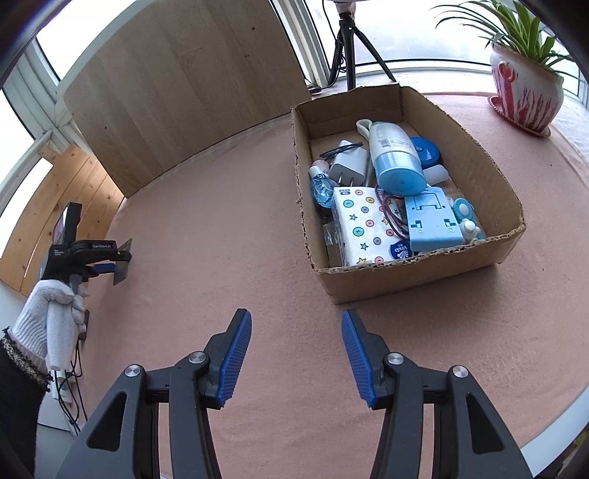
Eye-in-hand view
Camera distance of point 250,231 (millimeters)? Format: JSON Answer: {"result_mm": 259}
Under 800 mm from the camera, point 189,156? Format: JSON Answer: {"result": true}
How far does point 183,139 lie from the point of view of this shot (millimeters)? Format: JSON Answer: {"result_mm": 420}
